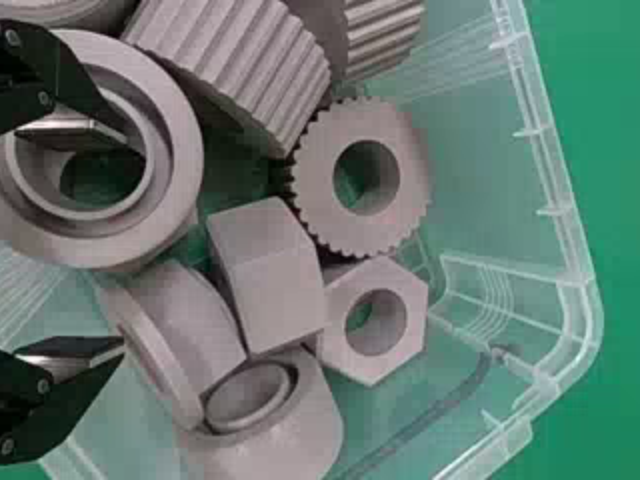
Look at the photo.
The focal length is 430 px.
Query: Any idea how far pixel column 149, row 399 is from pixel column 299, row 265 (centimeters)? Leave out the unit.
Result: 14.5
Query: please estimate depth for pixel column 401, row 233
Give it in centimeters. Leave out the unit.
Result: 29.8
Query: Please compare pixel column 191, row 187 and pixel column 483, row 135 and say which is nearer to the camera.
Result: pixel column 191, row 187
